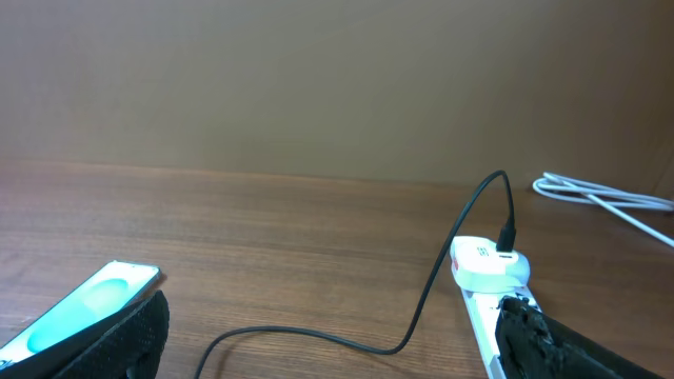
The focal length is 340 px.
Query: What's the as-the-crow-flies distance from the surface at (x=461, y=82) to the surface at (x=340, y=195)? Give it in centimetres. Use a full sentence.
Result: The surface at (x=461, y=82) and the surface at (x=340, y=195) are 27.1 cm apart.
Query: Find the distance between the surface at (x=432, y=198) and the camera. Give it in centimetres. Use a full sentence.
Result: The surface at (x=432, y=198) has a depth from the camera of 57.8 cm.
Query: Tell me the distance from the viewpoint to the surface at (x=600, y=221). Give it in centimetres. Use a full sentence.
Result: The scene depth at the surface at (x=600, y=221) is 52.4 cm.
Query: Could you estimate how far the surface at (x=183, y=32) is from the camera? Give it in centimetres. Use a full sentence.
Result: The range from the camera to the surface at (x=183, y=32) is 55.7 cm.
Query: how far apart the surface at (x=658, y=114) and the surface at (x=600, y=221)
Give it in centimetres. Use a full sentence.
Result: The vector from the surface at (x=658, y=114) to the surface at (x=600, y=221) has a length of 20.7 cm.
